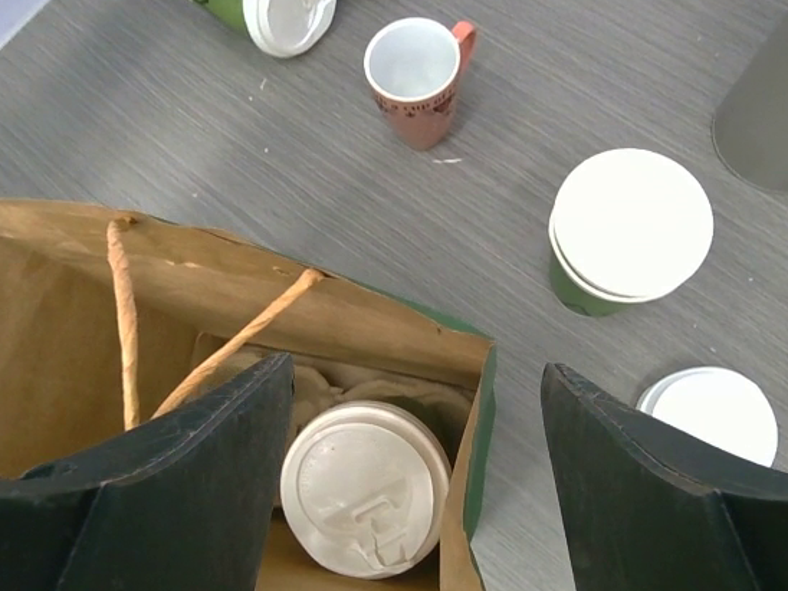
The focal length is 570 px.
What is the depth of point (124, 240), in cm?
20.9
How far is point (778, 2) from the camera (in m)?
0.48
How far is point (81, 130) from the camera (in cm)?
51.3
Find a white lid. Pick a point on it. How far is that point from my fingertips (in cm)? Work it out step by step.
Where the fingertips would meet: pixel (414, 376), depth: about 14.9 cm
White lid: pixel (367, 473), depth: about 28.0 cm
Forward = object depth - fingertip depth = 28.0 - 14.9 = 13.1 cm
Right of the fingertips: about -2.6 cm
Down from the fingertips: about 6.4 cm
Total distance = sqrt(forward^2 + right^2 + down^2) = sqrt(13.1^2 + (-2.6)^2 + 6.4^2) = 14.8 cm
